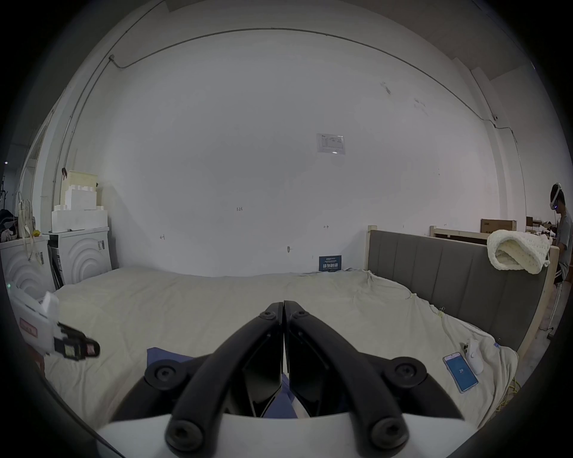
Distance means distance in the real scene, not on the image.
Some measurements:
Between the spot at pixel <150, 147> and the spot at pixel <217, 321>, how far is it? Answer in a sentence.
As the crow flies, the spot at pixel <217, 321> to the spot at pixel <150, 147> is 145.7 centimeters.
Looking at this photo, what's the depth of the spot at pixel <209, 185>? Answer in a sentence.
The spot at pixel <209, 185> lies at roughly 110.5 centimeters from the camera.
Report the depth value at the spot at pixel <217, 321>. Tell me briefly.
The depth of the spot at pixel <217, 321> is 55.0 centimeters.
What's nearer the camera in this picture, the spot at pixel <150, 147> or the spot at pixel <329, 318>? Answer in a sentence.
Depth-wise, of the spot at pixel <150, 147> and the spot at pixel <329, 318>, the nearer is the spot at pixel <329, 318>.
How far does the spot at pixel <261, 224> lie from the point of view of this shot? Answer in a sentence.
The spot at pixel <261, 224> is at a depth of 115.8 centimeters.
What's the distance between the spot at pixel <230, 266> and the spot at pixel <138, 237>? Answer in a sentence.
A string stretched from the spot at pixel <230, 266> to the spot at pixel <138, 237> would measure 86.6 centimeters.
